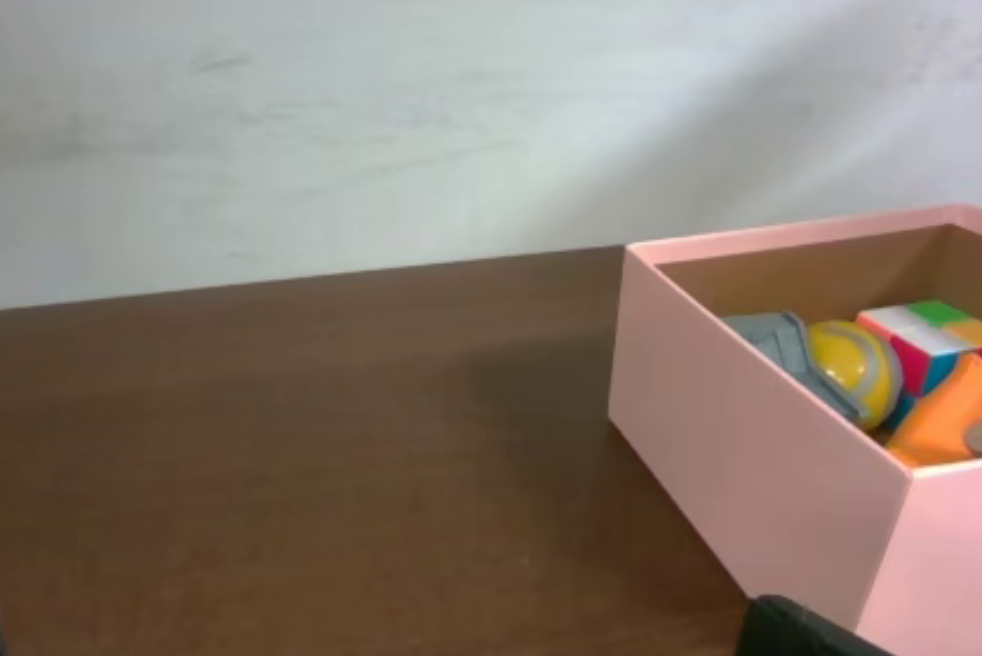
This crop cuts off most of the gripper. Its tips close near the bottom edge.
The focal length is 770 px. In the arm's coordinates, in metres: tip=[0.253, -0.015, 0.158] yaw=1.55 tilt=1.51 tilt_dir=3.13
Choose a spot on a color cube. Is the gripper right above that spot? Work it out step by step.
Color cube: pixel (929, 330)
Going straight down, the gripper lands: below the image
Error right in the image ≈ 0.271 m
Error up in the image ≈ 0.280 m
Image right, in the arm's axes = (cos(yaw), sin(yaw)) = (cos(1.55), sin(1.55)) = (0.021, 1.000)
Image up, in the arm's axes = (-sin(yaw), cos(yaw)) = (-1.000, 0.021)
Move = error right * image right + error up * image up = 0.271 * (0.021, 1.000) + 0.280 * (-1.000, 0.021) = (-0.274, 0.277) m
New position = tip + move = (0.253, -0.015) + (-0.274, 0.277) = (-0.021, 0.262) m
Distance to move = sqrt((-0.274)^2 + 0.277^2) = 0.390 m
Lined up (within 0.02 m)? 0.390 >= 0.02, so no
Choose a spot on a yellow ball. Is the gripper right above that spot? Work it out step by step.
Yellow ball: pixel (856, 358)
Going straight down, the gripper lands: below the image
Error right in the image ≈ 0.220 m
Error up in the image ≈ 0.253 m
Image right, in the arm's axes = (cos(yaw), sin(yaw)) = (cos(1.55), sin(1.55)) = (0.021, 1.000)
Image up, in the arm's axes = (-sin(yaw), cos(yaw)) = (-1.000, 0.021)
Move = error right * image right + error up * image up = 0.220 * (0.021, 1.000) + 0.253 * (-1.000, 0.021) = (-0.248, 0.225) m
New position = tip + move = (0.253, -0.015) + (-0.248, 0.225) = (0.005, 0.210) m
Distance to move = sqrt((-0.248)^2 + 0.225^2) = 0.335 m
Lined up (within 0.02 m)? 0.335 >= 0.02, so no
